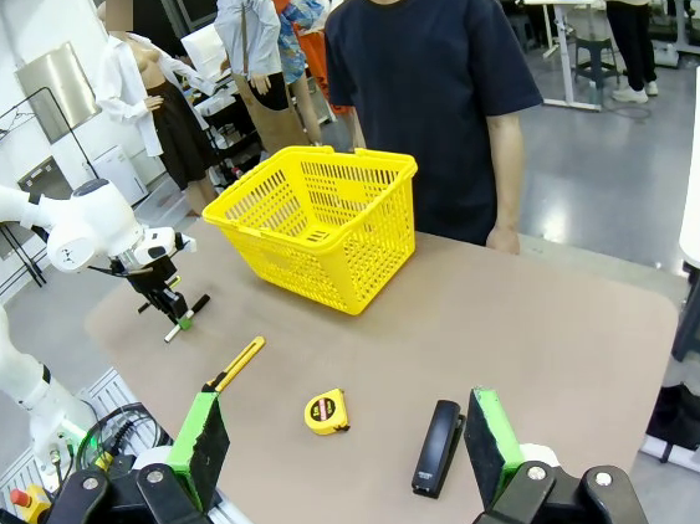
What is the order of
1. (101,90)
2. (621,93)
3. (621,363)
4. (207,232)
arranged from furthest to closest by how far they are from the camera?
1. (621,93)
2. (101,90)
3. (207,232)
4. (621,363)

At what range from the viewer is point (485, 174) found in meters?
0.907

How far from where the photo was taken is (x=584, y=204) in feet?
7.290

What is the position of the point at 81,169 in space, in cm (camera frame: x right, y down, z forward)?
(-250.1, -86.7, 363.6)

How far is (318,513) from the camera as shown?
51.2cm

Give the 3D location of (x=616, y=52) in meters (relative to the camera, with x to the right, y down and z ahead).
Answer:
(2.585, -2.024, 3.508)

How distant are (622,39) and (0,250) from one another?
5271 millimetres

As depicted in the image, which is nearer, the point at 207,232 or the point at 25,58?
the point at 207,232

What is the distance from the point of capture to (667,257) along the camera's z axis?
5.849ft

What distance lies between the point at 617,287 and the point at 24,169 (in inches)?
169.11

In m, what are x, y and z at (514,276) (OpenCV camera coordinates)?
(0.274, 0.024, 0.722)

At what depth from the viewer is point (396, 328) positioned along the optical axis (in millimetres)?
719

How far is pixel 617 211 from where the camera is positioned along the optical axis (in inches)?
82.60

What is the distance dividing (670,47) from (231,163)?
13.748 feet

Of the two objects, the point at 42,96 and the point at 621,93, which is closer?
the point at 621,93

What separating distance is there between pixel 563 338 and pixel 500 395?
0.132m

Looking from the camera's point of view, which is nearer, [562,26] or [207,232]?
[207,232]

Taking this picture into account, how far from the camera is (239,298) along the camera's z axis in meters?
0.908

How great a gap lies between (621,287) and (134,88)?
229.4cm

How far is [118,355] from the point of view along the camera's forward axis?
0.882 meters

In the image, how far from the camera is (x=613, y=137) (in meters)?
2.615

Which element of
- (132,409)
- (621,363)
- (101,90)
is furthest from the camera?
(101,90)

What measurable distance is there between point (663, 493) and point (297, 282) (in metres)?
1.289
